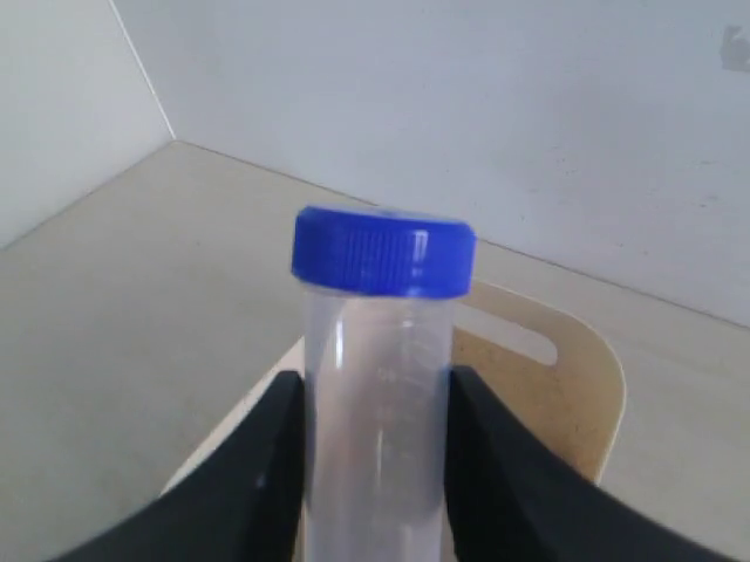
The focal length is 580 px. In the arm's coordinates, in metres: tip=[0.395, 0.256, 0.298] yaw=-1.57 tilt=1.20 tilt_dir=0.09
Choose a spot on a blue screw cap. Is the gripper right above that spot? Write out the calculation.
Blue screw cap: at (382, 253)
Going straight down, the gripper lands at: (370, 410)
Offset right in the picture ≈ 0.010 m
Offset up in the picture ≈ 0.003 m
Picture right, in the arm's axes = (cos(yaw), sin(yaw)) = (cos(-1.57), sin(-1.57)) = (0.001, -1.000)
Picture up, in the arm's axes = (-sin(yaw), cos(yaw)) = (1.000, 0.001)
Move = offset right * picture right + offset up * picture up = 0.010 * (0.001, -1.000) + 0.003 * (1.000, 0.001) = (0.003, -0.010) m
Target = tip + move = (0.395, 0.256) + (0.003, -0.010) = (0.398, 0.246) m
Length of the move = sqrt(0.003^2 + (-0.010)^2) = 0.010 m
Lined up (within 0.02 m)? 0.010 < 0.02, so yes
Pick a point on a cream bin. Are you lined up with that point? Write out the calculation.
Cream bin: at (552, 398)
Going straight down, the gripper lands at: (370, 410)
Offset right in the picture ≈ 0.074 m
Offset up in the picture ≈ 0.158 m
Picture right, in the arm's axes = (cos(yaw), sin(yaw)) = (cos(-1.57), sin(-1.57)) = (0.001, -1.000)
Picture up, in the arm's axes = (-sin(yaw), cos(yaw)) = (1.000, 0.001)
Move = offset right * picture right + offset up * picture up = 0.074 * (0.001, -1.000) + 0.158 * (1.000, 0.001) = (0.158, -0.074) m
Target = tip + move = (0.395, 0.256) + (0.158, -0.074) = (0.553, 0.182) m
Length of the move = sqrt(0.158^2 + (-0.074)^2) = 0.174 m
Lined up (within 0.02 m)? 0.174 >= 0.02, so no
